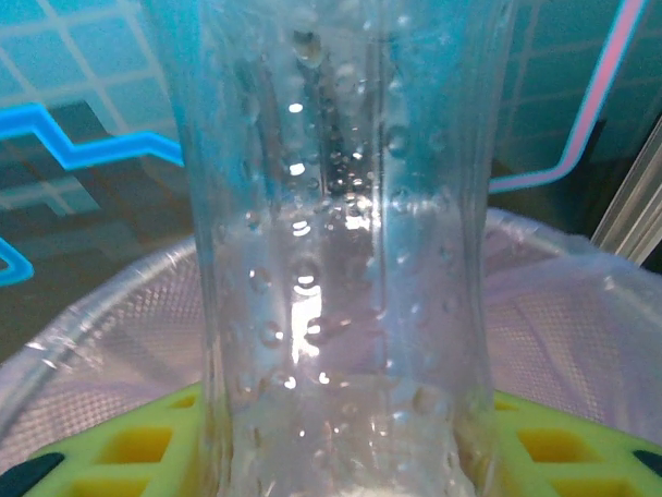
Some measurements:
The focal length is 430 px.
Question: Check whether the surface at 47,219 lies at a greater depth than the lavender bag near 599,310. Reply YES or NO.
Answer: YES.

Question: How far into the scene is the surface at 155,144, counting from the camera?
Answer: Somewhere near 289 mm.

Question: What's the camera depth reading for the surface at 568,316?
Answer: 160 mm.

